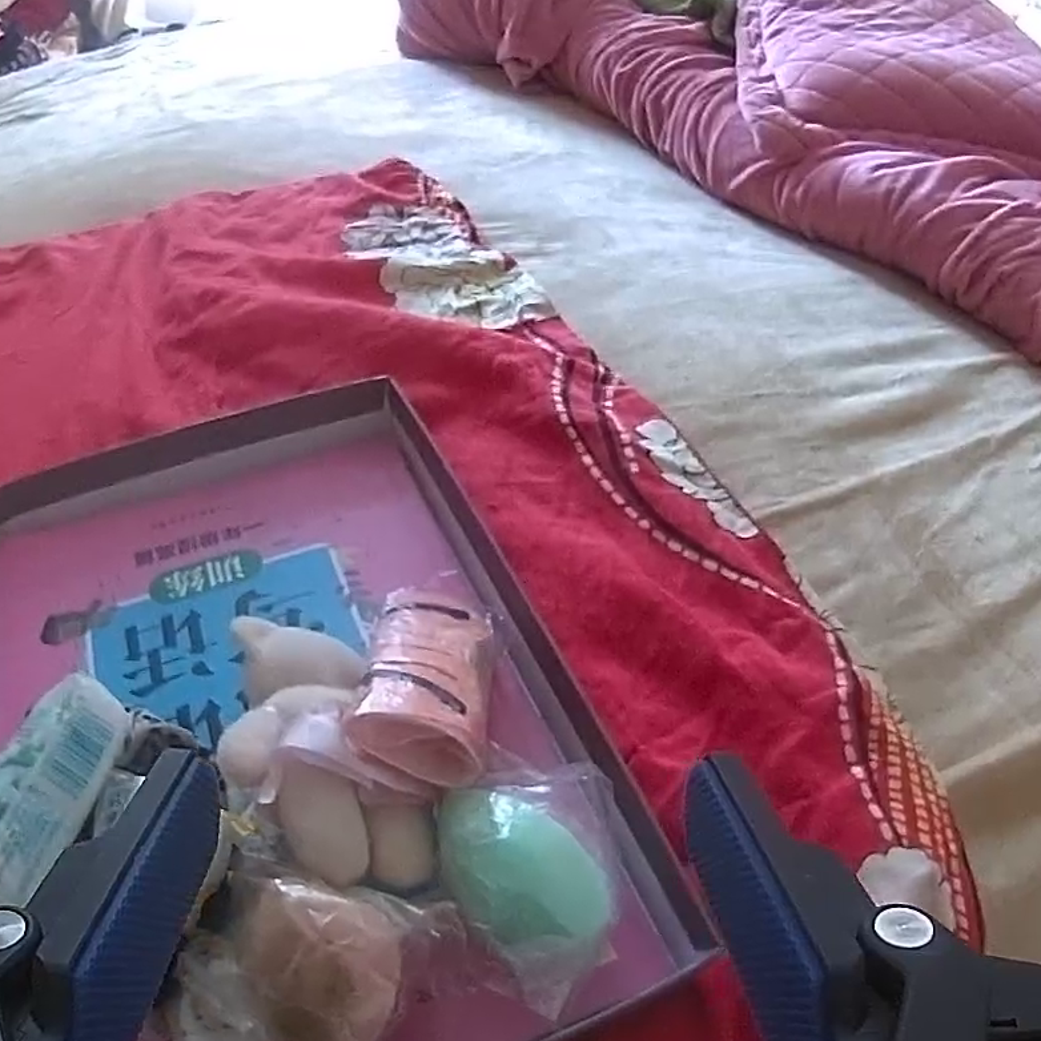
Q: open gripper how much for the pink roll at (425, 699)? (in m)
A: 0.041
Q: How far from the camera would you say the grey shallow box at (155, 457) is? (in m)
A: 0.380
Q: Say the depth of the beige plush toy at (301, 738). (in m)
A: 0.222
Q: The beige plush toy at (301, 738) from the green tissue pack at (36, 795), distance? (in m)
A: 0.079
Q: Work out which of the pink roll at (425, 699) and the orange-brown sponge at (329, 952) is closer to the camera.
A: orange-brown sponge
